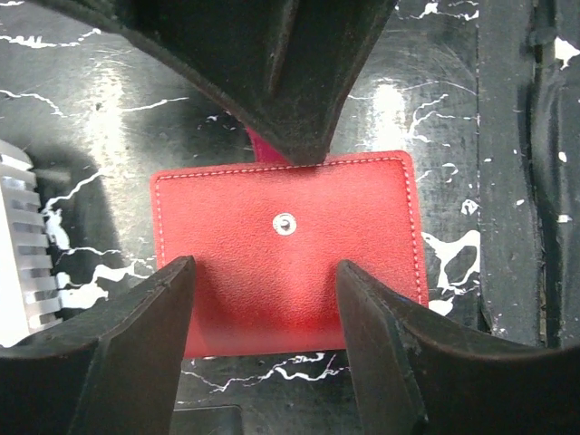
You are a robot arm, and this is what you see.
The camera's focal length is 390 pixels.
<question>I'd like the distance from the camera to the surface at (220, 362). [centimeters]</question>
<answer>17.0 cm.</answer>
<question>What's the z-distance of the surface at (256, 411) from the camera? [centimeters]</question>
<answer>I'd say 16.8 cm.</answer>
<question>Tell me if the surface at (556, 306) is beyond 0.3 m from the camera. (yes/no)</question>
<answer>no</answer>
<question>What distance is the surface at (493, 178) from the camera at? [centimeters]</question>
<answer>Somewhere near 18.2 cm.</answer>
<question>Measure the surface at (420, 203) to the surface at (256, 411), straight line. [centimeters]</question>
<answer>Around 11.5 cm, point to point.</answer>
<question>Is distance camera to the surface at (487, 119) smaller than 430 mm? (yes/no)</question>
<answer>yes</answer>
